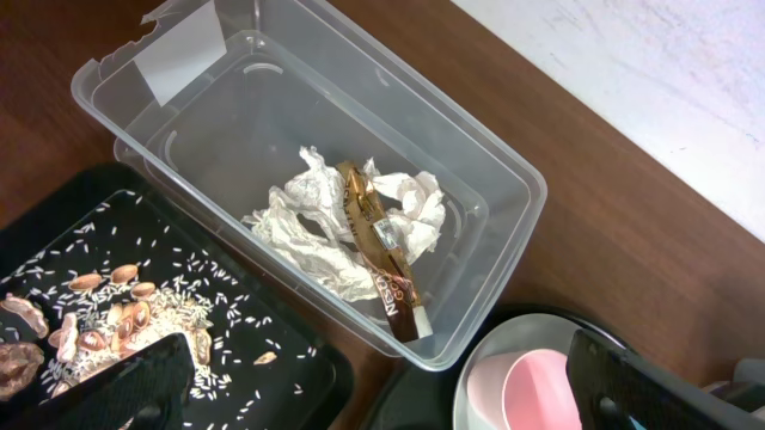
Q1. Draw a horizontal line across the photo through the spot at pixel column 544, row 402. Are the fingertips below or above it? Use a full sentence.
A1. The fingertips appear above the spot at pixel column 544, row 402 in the photo.

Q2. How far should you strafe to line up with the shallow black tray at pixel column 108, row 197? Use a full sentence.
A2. Laterally, the shallow black tray at pixel column 108, row 197 lies away from the gripper tips by 23.4 centimeters left.

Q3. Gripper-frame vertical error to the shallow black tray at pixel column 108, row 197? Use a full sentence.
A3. The up/down offset of the shallow black tray at pixel column 108, row 197 from the tool axis, in the gripper's frame, is 5.8 centimeters down.

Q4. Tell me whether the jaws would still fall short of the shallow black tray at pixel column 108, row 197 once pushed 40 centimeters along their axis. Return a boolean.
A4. false

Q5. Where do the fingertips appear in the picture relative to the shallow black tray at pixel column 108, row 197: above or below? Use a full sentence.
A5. The fingertips appear below the shallow black tray at pixel column 108, row 197 in the picture.

